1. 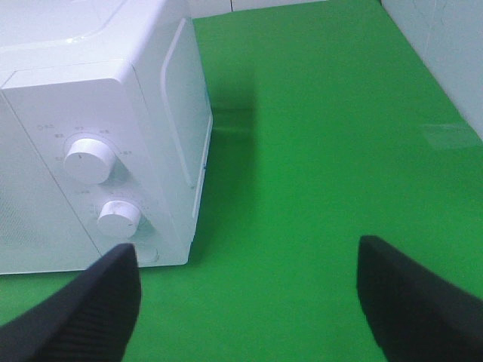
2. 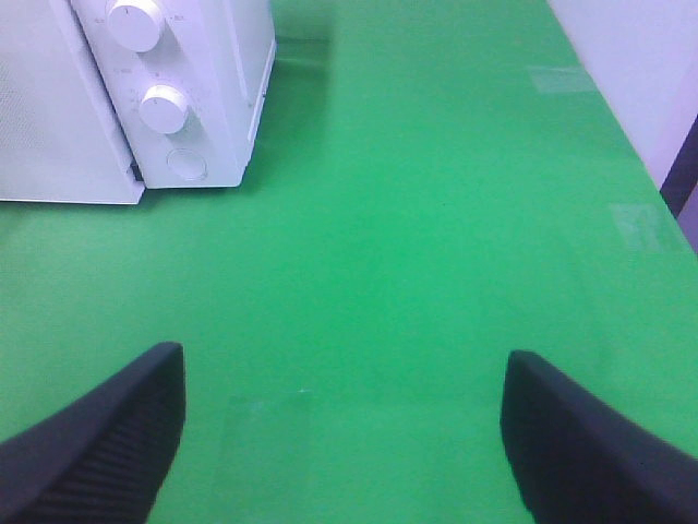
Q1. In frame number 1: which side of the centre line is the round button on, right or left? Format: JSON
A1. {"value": "left"}

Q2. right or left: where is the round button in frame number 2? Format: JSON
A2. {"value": "left"}

